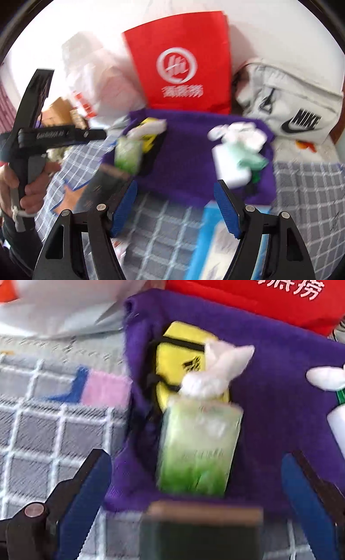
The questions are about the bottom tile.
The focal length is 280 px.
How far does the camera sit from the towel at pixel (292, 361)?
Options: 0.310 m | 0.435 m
0.310 m
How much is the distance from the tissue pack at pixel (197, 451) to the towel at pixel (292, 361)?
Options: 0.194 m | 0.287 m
0.194 m
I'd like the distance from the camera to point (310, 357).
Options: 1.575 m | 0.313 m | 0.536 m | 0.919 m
0.313 m
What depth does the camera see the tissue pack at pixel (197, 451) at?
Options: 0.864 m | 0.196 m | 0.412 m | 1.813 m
0.196 m
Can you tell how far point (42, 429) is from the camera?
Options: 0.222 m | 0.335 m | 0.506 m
0.222 m
